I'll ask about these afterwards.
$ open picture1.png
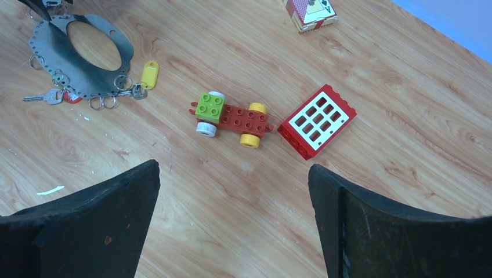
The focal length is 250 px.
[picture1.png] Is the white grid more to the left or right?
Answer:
right
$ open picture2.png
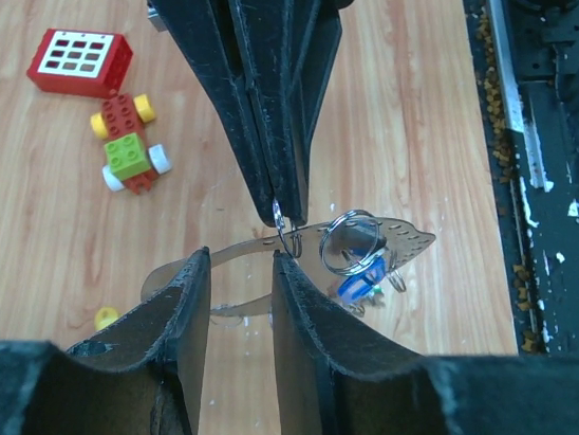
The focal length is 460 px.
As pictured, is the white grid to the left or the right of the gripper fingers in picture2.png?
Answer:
left
